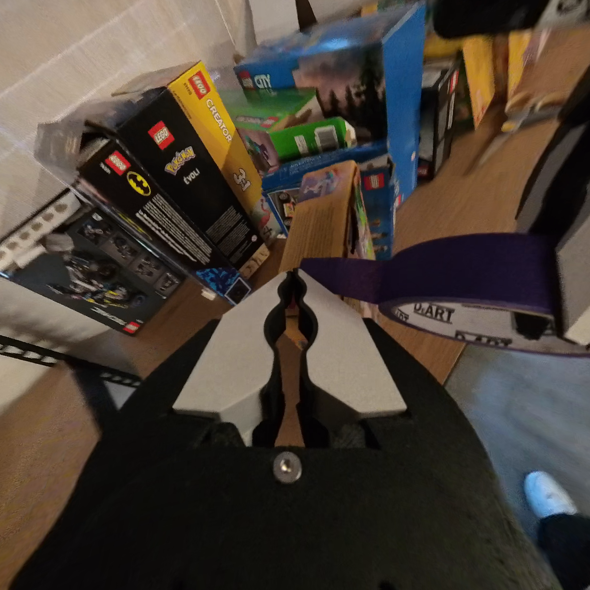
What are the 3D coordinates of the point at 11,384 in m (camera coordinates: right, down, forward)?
(-0.549, 0.173, 0.480)

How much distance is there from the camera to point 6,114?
36.3 centimetres

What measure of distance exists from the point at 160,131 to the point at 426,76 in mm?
338

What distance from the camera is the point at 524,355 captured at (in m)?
1.212

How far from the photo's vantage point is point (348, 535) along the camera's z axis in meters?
0.042

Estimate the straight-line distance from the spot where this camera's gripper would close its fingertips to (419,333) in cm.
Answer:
21.9

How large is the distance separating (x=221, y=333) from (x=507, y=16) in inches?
7.89

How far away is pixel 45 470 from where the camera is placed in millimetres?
378

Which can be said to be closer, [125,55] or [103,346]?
[125,55]

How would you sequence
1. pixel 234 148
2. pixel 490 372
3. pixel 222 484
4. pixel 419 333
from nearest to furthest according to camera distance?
pixel 222 484
pixel 419 333
pixel 234 148
pixel 490 372

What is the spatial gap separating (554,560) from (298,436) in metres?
0.777

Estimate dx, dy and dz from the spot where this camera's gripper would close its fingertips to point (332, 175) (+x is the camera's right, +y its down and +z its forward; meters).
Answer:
(0.031, -0.081, 0.045)

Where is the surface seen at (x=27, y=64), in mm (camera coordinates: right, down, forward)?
(-392, -338, 363)

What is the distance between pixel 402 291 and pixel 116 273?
451 millimetres

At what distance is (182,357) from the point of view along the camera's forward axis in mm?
80

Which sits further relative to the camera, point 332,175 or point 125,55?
point 125,55

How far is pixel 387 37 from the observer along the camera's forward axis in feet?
0.779

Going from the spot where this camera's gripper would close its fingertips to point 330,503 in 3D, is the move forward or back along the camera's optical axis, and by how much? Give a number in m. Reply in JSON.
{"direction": "back", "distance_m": 0.107}

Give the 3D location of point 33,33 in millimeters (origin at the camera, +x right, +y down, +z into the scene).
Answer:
(-377, -377, 357)

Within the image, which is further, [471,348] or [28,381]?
[471,348]

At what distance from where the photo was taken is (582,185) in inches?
3.76

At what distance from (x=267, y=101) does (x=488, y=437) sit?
4.880 ft

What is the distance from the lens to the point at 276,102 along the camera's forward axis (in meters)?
0.330

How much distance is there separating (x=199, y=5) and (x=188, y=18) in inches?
1.38

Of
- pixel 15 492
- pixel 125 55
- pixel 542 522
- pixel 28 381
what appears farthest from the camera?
pixel 542 522

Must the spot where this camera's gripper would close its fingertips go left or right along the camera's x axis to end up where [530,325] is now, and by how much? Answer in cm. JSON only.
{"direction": "right", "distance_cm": 8.1}

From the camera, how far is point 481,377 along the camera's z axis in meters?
1.227
